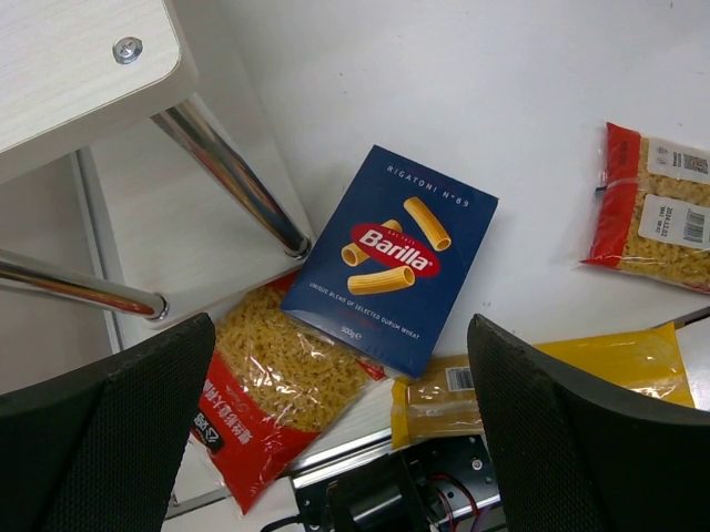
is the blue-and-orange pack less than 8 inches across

yes

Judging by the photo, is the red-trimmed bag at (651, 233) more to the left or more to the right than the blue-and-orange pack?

right

